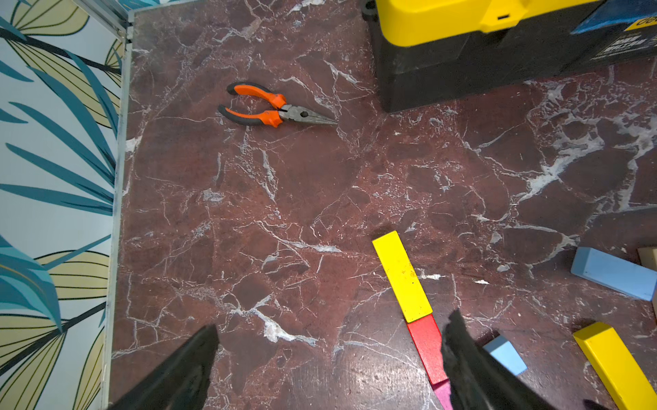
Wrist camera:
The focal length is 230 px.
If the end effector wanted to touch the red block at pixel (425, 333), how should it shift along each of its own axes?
right 0.103 m; down 0.138 m; forward 0.097 m
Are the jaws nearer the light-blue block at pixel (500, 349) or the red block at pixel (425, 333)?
red block
